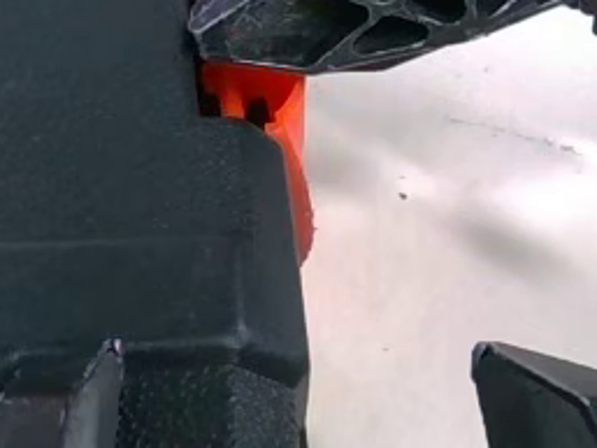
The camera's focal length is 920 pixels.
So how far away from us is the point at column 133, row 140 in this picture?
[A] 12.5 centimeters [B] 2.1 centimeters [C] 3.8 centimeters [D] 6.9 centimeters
A
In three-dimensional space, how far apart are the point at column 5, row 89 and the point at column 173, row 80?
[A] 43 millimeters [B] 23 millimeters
B
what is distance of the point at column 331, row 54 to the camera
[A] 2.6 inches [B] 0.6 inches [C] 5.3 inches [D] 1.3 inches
C
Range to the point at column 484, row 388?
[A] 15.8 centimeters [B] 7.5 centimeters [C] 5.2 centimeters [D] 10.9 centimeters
D
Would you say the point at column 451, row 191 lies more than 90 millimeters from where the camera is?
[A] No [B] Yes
B
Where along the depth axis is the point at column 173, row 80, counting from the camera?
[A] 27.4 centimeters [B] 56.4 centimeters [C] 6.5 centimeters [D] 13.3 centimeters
D
